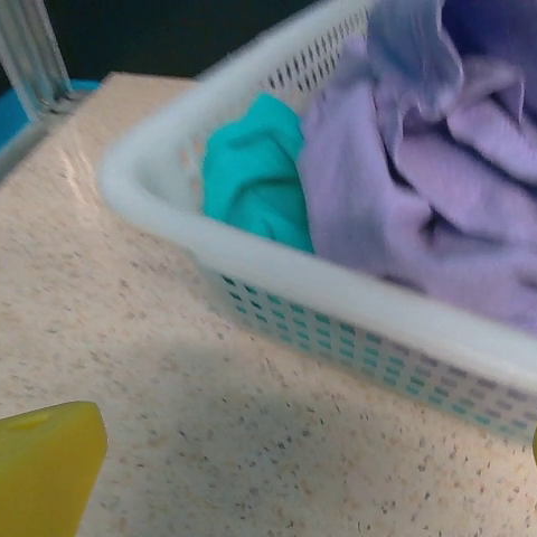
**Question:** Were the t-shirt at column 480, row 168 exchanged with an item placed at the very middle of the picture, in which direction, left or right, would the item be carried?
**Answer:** right

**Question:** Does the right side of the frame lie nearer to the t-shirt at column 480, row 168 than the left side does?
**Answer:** yes

